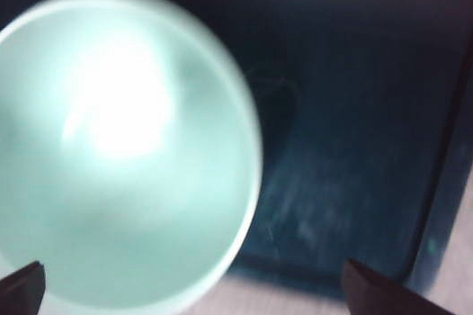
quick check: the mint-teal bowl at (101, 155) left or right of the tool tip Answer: Left.
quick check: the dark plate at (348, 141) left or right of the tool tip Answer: Right.
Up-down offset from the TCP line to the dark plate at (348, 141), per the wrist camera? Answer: 1.8 centimeters up.
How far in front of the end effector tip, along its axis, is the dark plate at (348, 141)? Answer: Roughly 7.8 centimeters.
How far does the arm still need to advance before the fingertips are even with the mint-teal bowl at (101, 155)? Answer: Roughly 8.5 centimeters.
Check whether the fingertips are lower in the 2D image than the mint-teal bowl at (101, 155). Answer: Yes.
